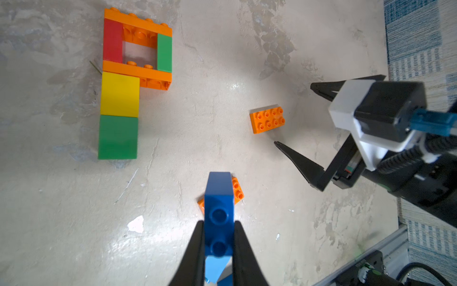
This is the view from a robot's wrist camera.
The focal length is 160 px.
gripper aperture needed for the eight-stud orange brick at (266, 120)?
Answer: Approximately 1.2 inches
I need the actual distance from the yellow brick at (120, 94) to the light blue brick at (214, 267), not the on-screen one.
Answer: Approximately 8.5 inches
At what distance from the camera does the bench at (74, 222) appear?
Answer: Approximately 6.2 inches
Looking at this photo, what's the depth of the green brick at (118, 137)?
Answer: Approximately 5.9 inches
